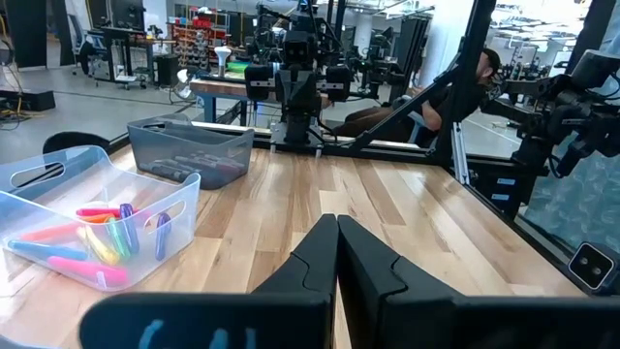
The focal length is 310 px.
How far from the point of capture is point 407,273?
0.218 ft

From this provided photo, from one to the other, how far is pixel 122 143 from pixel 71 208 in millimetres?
264

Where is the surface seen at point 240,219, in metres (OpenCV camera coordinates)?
(-0.100, 0.059, 0.440)

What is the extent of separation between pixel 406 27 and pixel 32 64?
3.933m

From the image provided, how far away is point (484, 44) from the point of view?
66.2 centimetres

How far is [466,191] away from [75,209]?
0.669 metres

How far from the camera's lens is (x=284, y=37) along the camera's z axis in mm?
548

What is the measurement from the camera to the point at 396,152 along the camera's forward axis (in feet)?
2.569

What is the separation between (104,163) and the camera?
1.486 ft

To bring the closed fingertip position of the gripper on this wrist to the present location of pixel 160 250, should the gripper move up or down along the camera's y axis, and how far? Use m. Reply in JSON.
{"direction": "down", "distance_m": 0.060}

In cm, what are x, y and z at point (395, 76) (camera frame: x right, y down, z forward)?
(64.0, -77.6, 239.9)

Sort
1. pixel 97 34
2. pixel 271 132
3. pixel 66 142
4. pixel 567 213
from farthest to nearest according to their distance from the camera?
pixel 97 34
pixel 567 213
pixel 271 132
pixel 66 142

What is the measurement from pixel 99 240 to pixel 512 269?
471 millimetres

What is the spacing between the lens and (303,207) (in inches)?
19.49

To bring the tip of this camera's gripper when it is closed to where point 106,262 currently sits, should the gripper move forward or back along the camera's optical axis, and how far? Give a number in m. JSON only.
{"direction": "forward", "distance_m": 0.175}

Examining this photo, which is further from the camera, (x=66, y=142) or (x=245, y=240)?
(x=66, y=142)

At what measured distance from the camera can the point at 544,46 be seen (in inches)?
115.92

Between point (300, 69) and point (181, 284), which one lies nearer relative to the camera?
point (181, 284)

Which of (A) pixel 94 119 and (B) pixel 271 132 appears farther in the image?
(A) pixel 94 119

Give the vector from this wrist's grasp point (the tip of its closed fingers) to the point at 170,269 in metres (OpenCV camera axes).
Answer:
(-0.161, 0.079, 0.222)

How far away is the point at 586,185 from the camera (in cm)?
210.0

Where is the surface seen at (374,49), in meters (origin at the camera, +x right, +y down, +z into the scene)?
(0.579, -1.187, 2.915)

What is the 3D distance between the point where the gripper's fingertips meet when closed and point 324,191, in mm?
449

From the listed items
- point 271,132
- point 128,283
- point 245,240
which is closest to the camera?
point 128,283

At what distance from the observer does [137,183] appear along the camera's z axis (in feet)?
1.550

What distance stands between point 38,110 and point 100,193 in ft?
13.084

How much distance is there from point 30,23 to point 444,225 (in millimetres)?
4557
